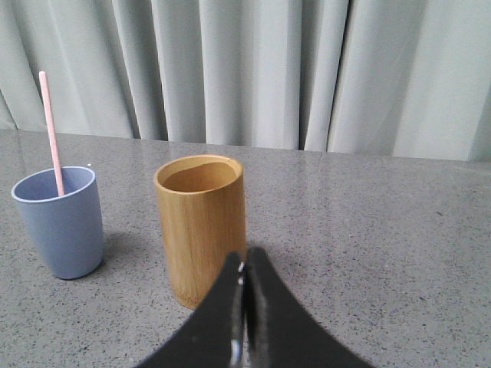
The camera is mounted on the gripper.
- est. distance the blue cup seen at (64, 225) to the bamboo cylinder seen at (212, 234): 6 inches
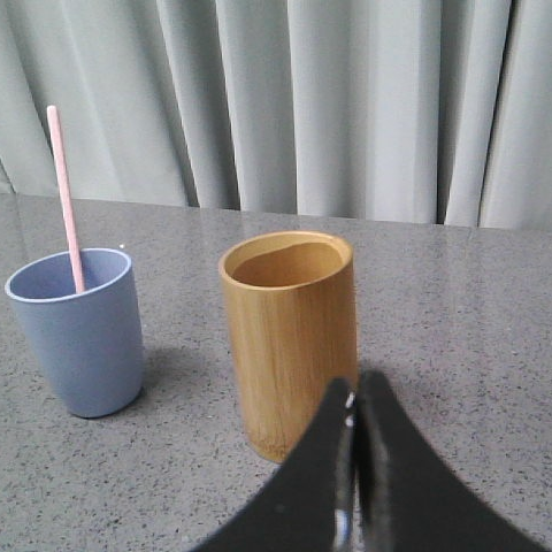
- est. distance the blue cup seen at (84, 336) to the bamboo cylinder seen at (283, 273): 5 inches
